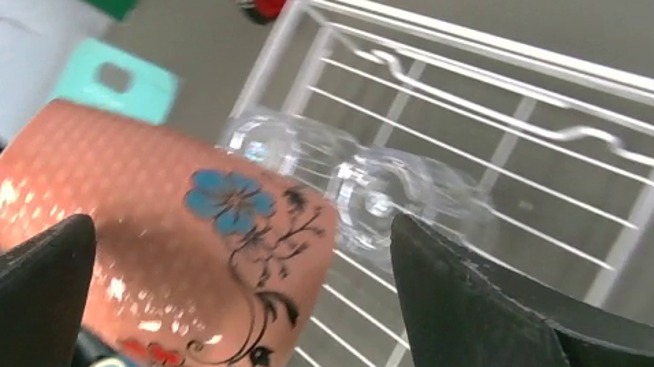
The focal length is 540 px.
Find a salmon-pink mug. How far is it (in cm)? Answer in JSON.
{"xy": [211, 264], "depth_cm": 15.1}
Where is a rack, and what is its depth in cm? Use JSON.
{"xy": [576, 144], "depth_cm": 36.1}
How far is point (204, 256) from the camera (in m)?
0.151
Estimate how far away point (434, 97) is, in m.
0.429
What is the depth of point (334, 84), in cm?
49.5
